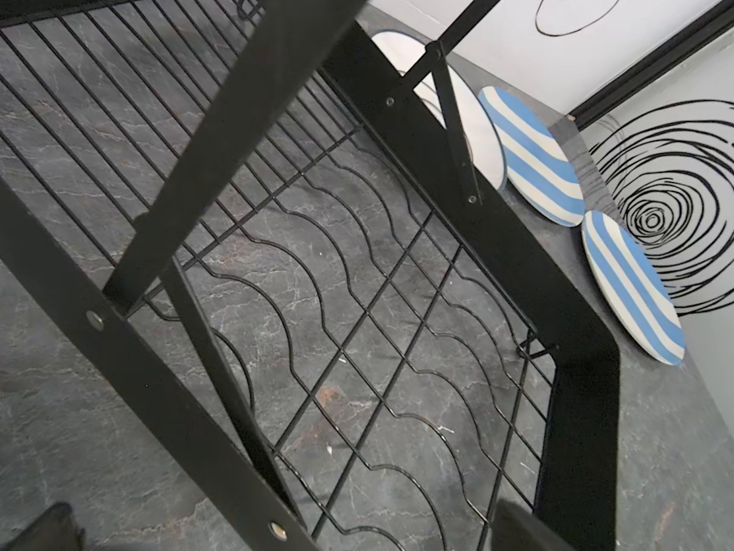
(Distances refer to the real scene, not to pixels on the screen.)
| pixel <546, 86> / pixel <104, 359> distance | 0.801 m. |
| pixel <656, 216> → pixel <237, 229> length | 0.742 m. |
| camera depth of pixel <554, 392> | 0.374 m. |
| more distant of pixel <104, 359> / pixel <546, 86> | Pixel <546, 86>. |
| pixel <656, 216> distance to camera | 0.782 m. |
